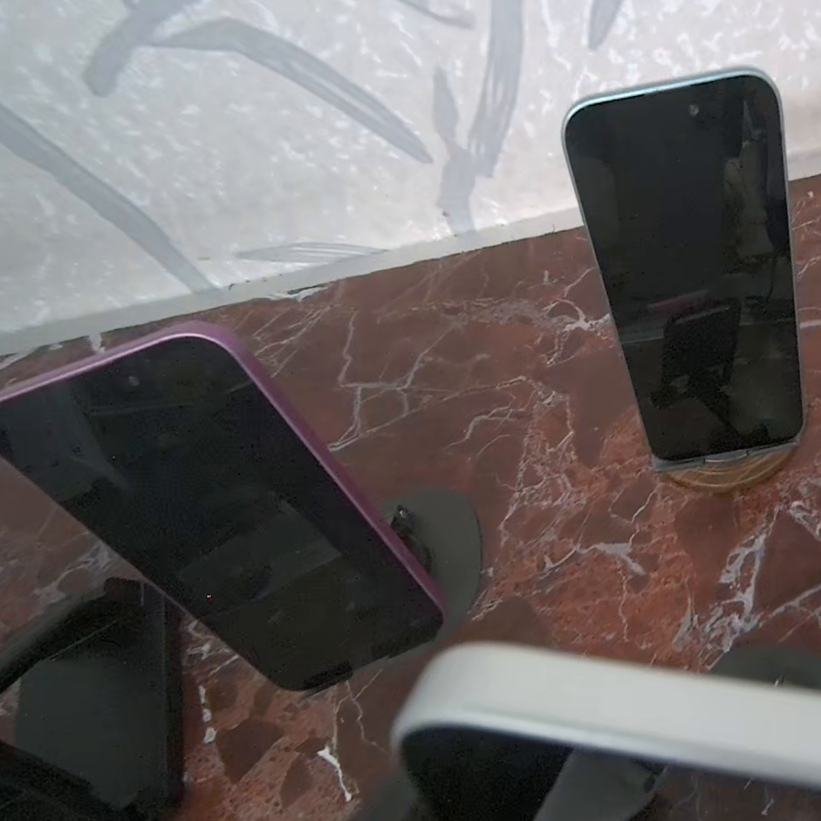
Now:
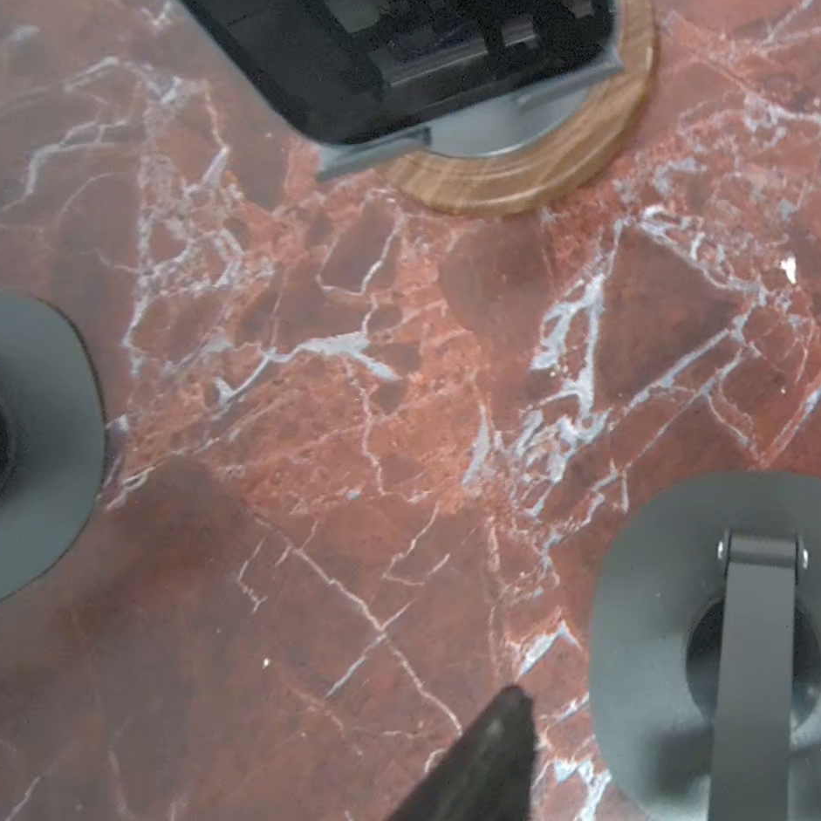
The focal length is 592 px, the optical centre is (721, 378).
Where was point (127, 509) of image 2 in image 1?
[483, 622]
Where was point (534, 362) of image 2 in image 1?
[721, 578]
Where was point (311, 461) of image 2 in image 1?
[589, 613]
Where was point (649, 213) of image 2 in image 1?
[794, 504]
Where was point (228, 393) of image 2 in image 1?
[550, 565]
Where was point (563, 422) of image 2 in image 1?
[733, 616]
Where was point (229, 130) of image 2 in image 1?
[575, 422]
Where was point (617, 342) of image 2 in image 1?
[769, 575]
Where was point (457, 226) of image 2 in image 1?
[688, 494]
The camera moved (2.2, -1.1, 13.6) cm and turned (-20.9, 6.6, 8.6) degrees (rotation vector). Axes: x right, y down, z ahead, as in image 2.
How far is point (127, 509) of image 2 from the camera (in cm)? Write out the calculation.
Same point in image 1: (483, 622)
Lens distortion: small, but non-square pixels can throw off triangulation
Estimated depth ≈ 16.1 cm
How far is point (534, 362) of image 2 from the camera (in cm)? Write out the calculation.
Same point in image 1: (721, 578)
Lens distortion: small, but non-square pixels can throw off triangulation
Estimated depth ≈ 16.0 cm
